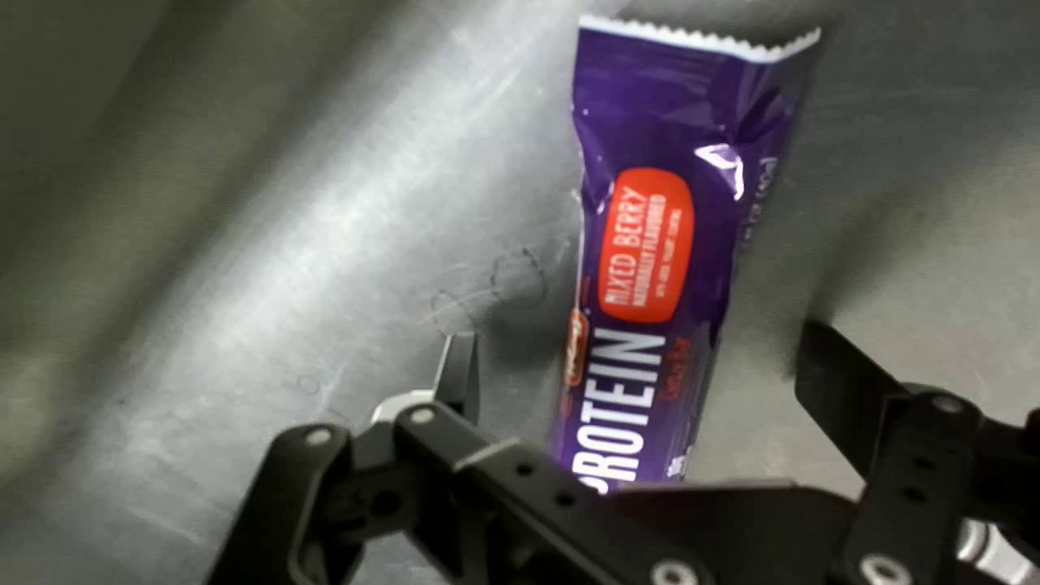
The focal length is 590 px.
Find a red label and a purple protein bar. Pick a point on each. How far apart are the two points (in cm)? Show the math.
Red label: pixel (647, 238), depth ~ 13.2 cm
Purple protein bar: pixel (684, 94), depth ~ 11.9 cm
Difference in the image plane ~ 2.8 cm
Depth difference = 13.2 - 11.9 = 1.3 cm
Straight-line distance = sqrt(difference in the image plane**2 + depth difference**2) = sqrt(2.8**2 + 1.3**2) = 3.1 cm
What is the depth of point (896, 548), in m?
0.072
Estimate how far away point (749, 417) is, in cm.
17.2
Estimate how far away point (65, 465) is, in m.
0.188
